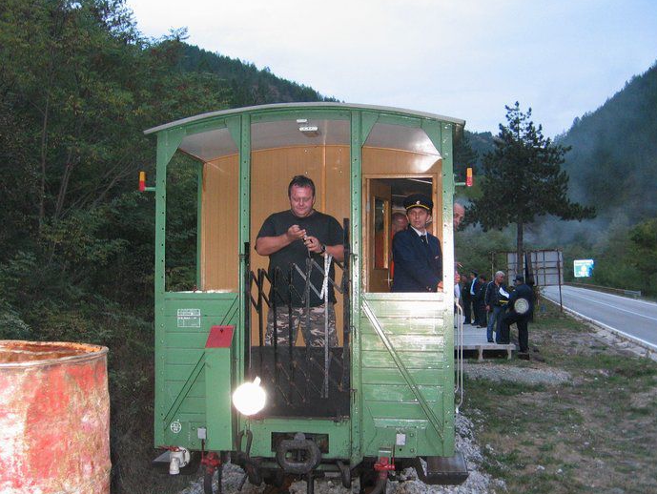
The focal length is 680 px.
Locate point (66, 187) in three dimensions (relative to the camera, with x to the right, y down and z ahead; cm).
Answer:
(-503, -114, 1294)

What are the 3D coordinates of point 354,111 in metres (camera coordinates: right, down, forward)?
(0.19, -1.03, 5.14)

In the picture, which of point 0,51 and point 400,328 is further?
point 0,51

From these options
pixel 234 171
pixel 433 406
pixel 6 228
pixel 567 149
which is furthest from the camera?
pixel 567 149

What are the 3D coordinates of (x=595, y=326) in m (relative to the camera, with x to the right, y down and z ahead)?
(10.47, 3.12, 26.71)

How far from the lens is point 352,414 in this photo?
16.4 ft

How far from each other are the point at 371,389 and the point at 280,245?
1.42 m

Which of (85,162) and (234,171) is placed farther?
(85,162)

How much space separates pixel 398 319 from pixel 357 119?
1535mm

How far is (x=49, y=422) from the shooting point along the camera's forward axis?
2057 millimetres

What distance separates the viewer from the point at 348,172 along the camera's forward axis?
685 centimetres

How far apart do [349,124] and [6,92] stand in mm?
9109

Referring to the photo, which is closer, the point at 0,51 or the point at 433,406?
the point at 433,406

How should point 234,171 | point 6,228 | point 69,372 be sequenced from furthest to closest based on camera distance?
1. point 6,228
2. point 234,171
3. point 69,372

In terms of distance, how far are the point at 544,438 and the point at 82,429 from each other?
719cm

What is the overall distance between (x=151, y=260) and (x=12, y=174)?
163 inches

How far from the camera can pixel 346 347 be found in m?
4.81

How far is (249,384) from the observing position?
4.49 meters

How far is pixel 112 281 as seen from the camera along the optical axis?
13896 mm

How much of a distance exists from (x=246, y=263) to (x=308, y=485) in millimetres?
1665

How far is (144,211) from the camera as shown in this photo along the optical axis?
1461 centimetres

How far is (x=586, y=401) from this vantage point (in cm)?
1079

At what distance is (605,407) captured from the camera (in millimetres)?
10281
